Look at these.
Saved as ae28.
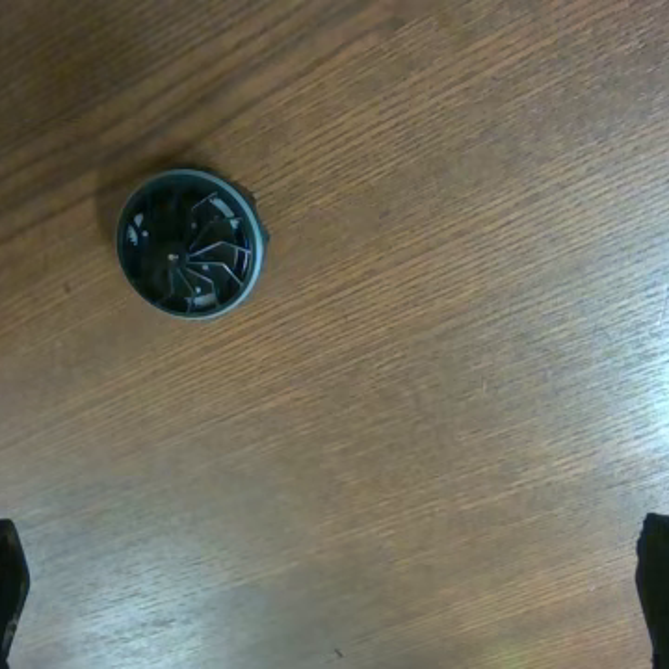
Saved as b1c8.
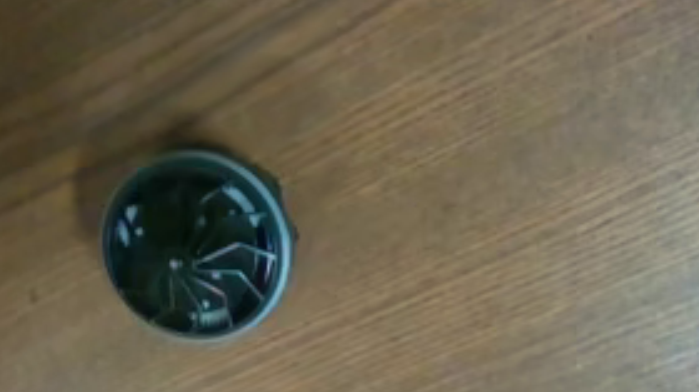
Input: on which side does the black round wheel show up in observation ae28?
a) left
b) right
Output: a
